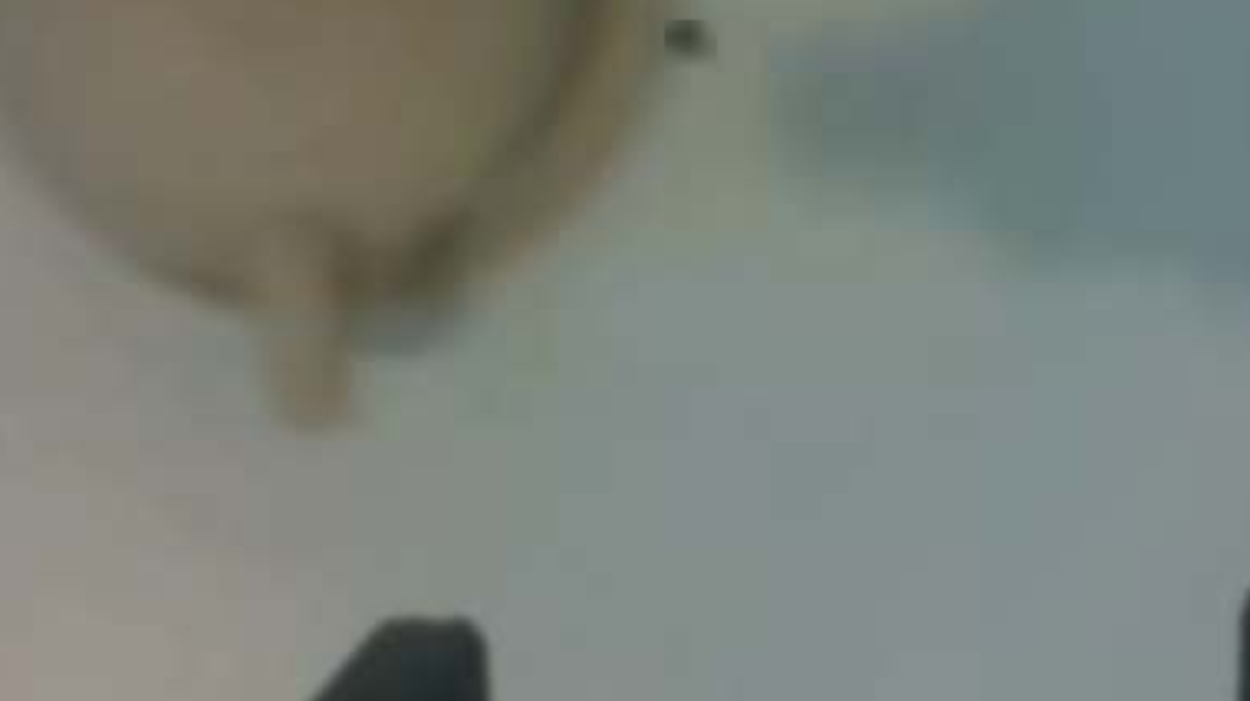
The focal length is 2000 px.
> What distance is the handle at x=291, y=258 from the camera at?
About 29.0 centimeters.
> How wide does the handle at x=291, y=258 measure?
Best guess: 1.1 centimeters.
